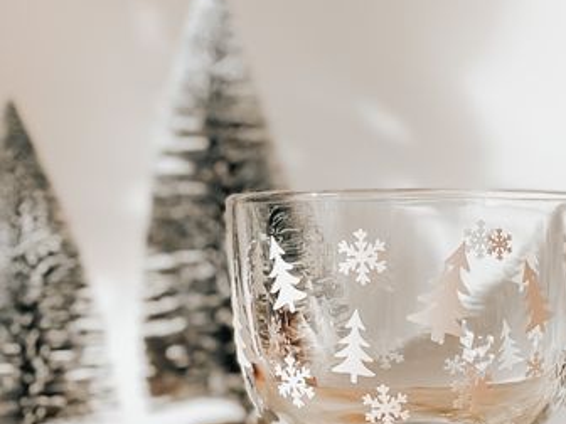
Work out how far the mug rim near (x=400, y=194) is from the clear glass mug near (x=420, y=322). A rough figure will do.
approx 4 cm
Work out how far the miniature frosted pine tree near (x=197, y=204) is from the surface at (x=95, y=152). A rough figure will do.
approx 6 cm
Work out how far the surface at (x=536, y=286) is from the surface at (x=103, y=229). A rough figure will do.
approx 34 cm
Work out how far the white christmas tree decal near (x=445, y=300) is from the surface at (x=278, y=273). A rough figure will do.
approx 6 cm
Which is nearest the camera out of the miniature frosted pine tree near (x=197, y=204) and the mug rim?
The mug rim, I think.
